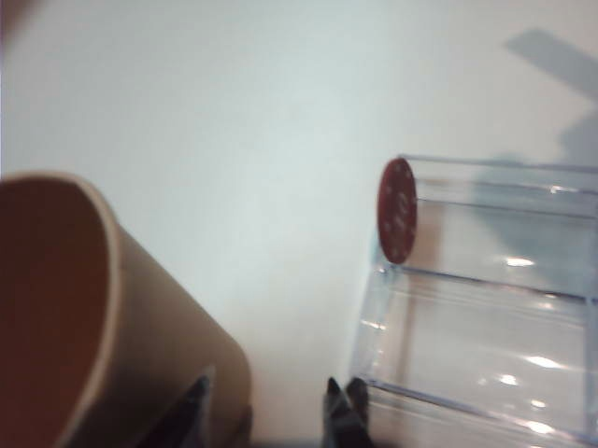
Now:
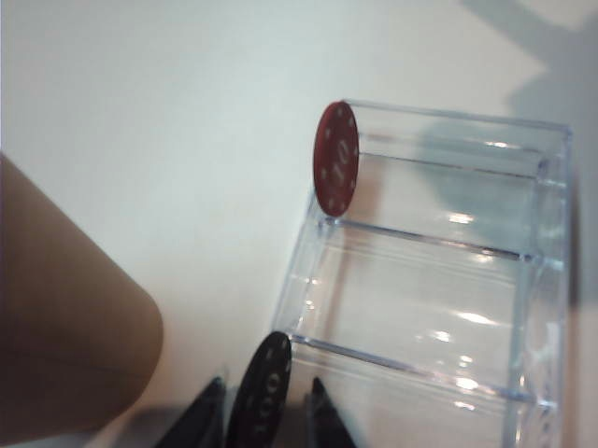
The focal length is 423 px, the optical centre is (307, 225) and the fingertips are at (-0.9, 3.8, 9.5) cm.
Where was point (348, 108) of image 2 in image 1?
[404, 163]
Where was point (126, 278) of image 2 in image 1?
[218, 327]
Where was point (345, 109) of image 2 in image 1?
[402, 164]
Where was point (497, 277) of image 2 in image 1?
[564, 320]
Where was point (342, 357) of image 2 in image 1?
[416, 401]
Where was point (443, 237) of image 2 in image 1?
[506, 282]
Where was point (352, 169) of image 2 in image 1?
[412, 217]
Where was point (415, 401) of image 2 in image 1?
[490, 444]
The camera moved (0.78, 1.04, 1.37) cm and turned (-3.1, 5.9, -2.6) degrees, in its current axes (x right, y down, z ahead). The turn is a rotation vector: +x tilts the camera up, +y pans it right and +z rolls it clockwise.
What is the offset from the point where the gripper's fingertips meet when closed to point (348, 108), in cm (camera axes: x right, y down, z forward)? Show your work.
In image 1: (404, 163)
Lens distortion: small
Corrected for the turn = (404, 163) rotated by (3.1, -5.9, 2.6) degrees = (363, 144)
Parallax in y = 144 - 108 = 36 px
Pixels from centre = 144 - 225 = -81 px
Depth = (focal length · move down - pixels from centre · move ahead) / parallax = (423 · 1.04 - (-81) · 1.37) / 36 = (439.92 - (-110.97)) / 36 = 550.89 / 36 = 15.3 cm
Right of the camera = (x - centre x) · depth / focal length = (348 - 307) · 15.3 / 423 = 1.5 cm
Down from the camera = (y - centre y) · depth / focal length = (108 - 225) · 15.3 / 423 = -4.2 cm
From the fingertips = (right, down, depth) - fingertips = (1.5, -4.2, 15.3) - (-0.9, 3.8, 9.5) = (2.4, -8.0, 5.8) cm
Would closing now pinch that exact spot? no
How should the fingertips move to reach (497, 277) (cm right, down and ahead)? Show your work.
In image 1: (564, 320)
Lens distortion: small
Corrected for the turn = (564, 320) rotated by (3.1, -5.9, 2.6) degrees = (502, 302)
Parallax in y = 302 - 277 = 25 px
Pixels from centre = 302 - 225 = 77 px
Depth = (focal length · move down - pixels from centre · move ahead) / parallax = (423 · 1.04 - 77 · 1.37) / 25 = (439.92 - 105.49) / 25 = 334.43 / 25 = 13.4 cm
Right of the camera = (x - centre x) · depth / focal length = (497 - 307) · 13.4 / 423 = 6.0 cm
Down from the camera = (y - centre y) · depth / focal length = (277 - 225) · 13.4 / 423 = 1.6 cm
From the fingertips = (right, down, depth) - fingertips = (6.0, 1.6, 13.4) - (-0.9, 3.8, 9.5) = (6.9, -2.2, 3.9) cm
Would closing now pinch that exact spot? no
